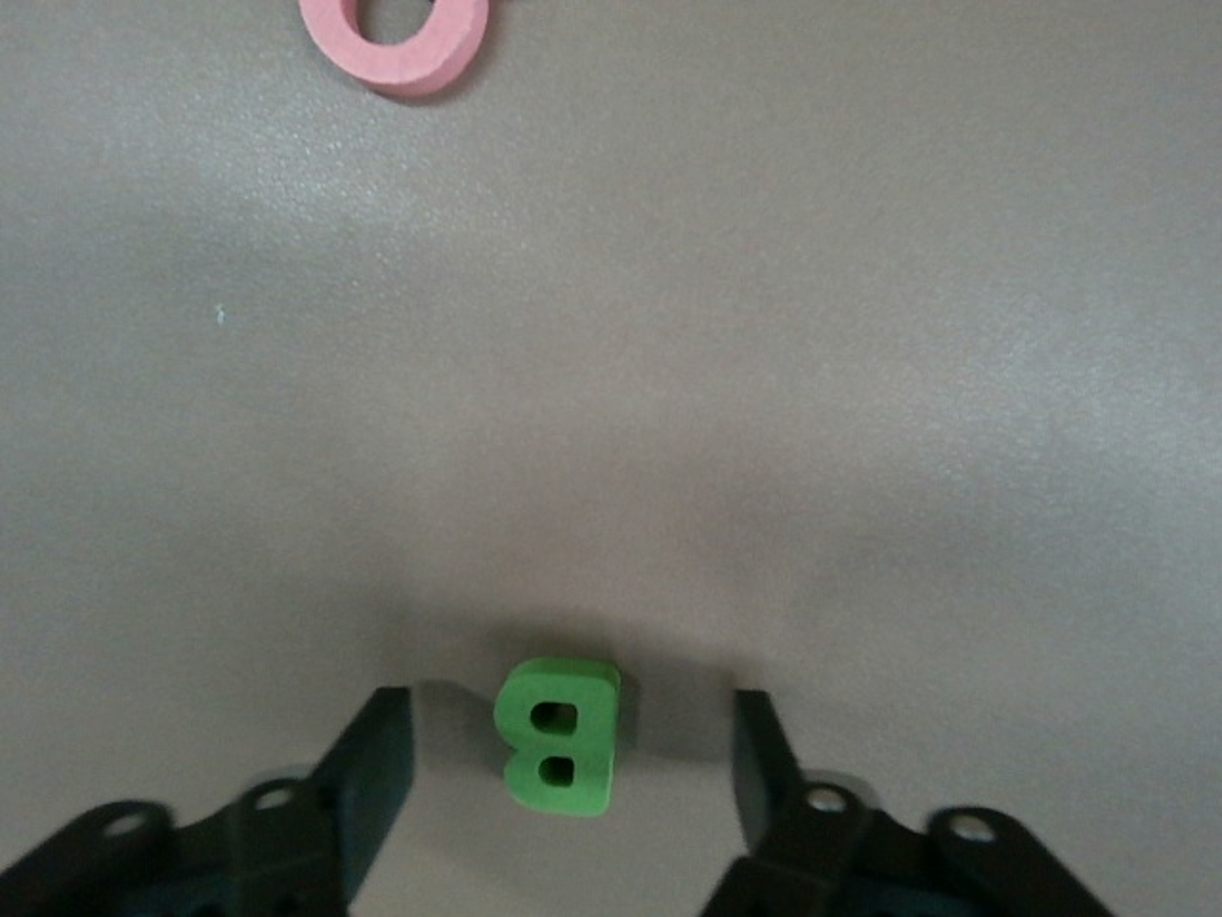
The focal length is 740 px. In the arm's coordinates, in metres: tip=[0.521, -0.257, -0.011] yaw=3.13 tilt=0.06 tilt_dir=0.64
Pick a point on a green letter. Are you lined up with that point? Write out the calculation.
Green letter: at (558, 705)
Spot straight below the gripper: (570, 746)
Error right in the image ≈ -0.001 m
Error up in the image ≈ 0.012 m
Image right, in the arm's axes = (cos(yaw), sin(yaw)) = (cos(3.13), sin(3.13)) = (-1.000, 0.012)
Image up, in the arm's axes = (-sin(yaw), cos(yaw)) = (-0.012, -1.000)
Move = error right × image right + error up × image up = -0.001 × (-1.000, 0.012) + 0.012 × (-0.012, -1.000) = (0.001, -0.012) m
Goal = tip + move = (0.521, -0.257) + (0.001, -0.012) = (0.522, -0.269) m
Length of the move = √(0.001² + (-0.012)²) = 0.012 m
Lined up (within 0.02 m)? 0.012 < 0.02, so yes
